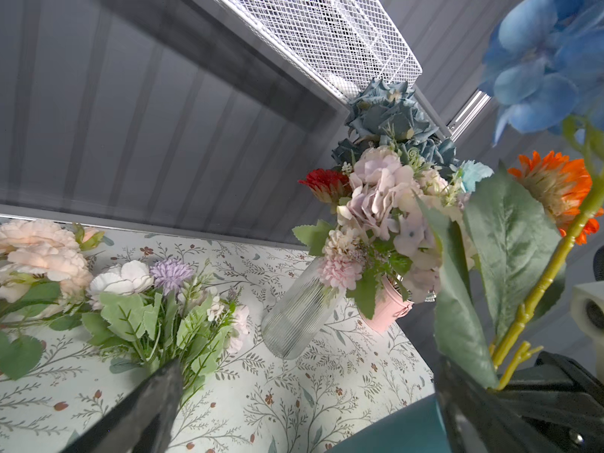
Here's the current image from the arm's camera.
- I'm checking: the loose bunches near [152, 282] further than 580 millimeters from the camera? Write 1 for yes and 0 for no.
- 0
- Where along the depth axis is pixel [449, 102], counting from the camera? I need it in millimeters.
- roughly 641 millimeters
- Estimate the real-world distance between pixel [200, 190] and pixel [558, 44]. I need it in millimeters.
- roughly 497 millimeters
